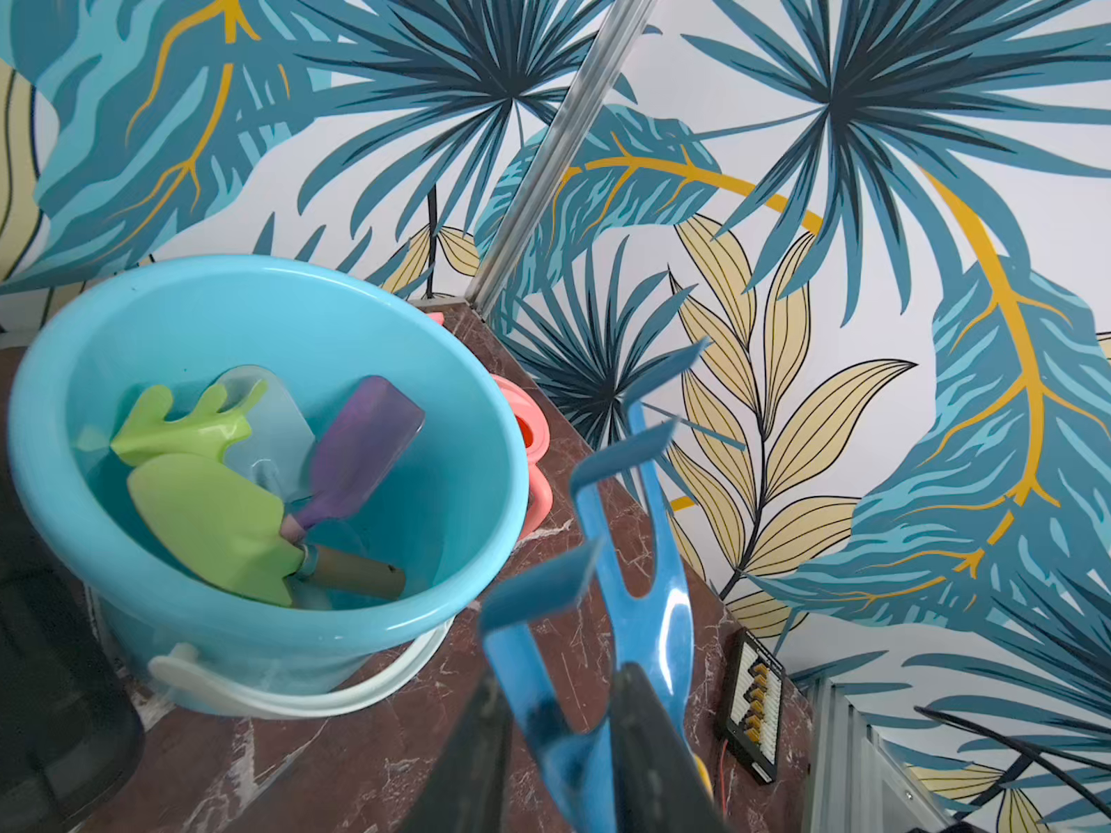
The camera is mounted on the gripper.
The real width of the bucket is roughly 0.213 meters.
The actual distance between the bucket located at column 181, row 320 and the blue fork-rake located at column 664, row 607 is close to 0.267 meters.
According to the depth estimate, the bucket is 0.240 meters from the camera.
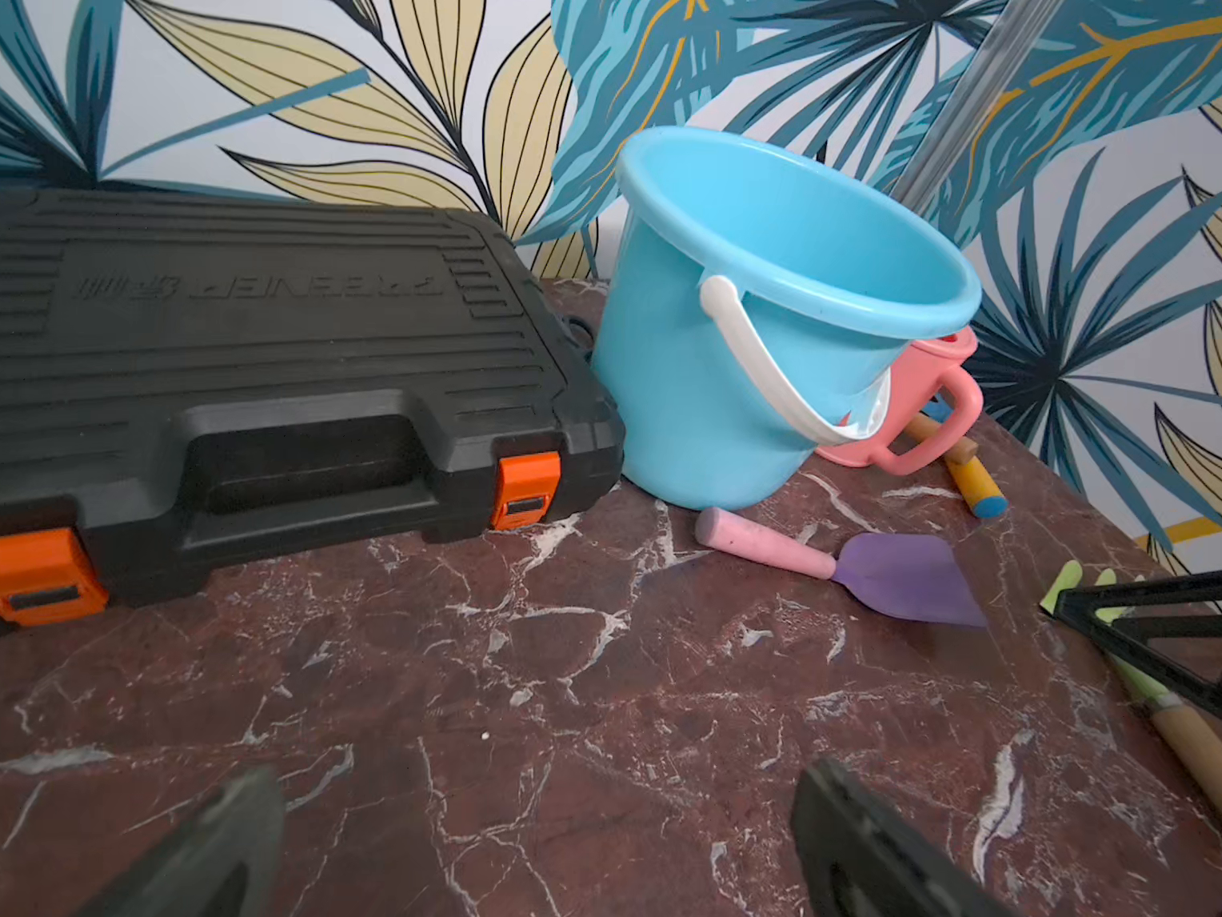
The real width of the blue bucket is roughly 0.167 meters.
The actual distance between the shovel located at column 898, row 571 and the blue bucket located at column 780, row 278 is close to 0.262 meters.
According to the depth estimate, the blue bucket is 0.244 meters from the camera.
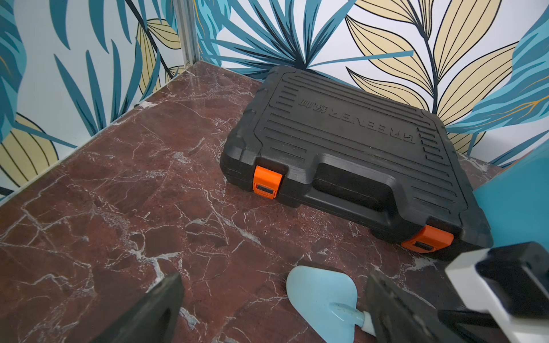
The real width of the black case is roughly 0.348 meters.
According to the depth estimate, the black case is 0.281 meters from the camera.
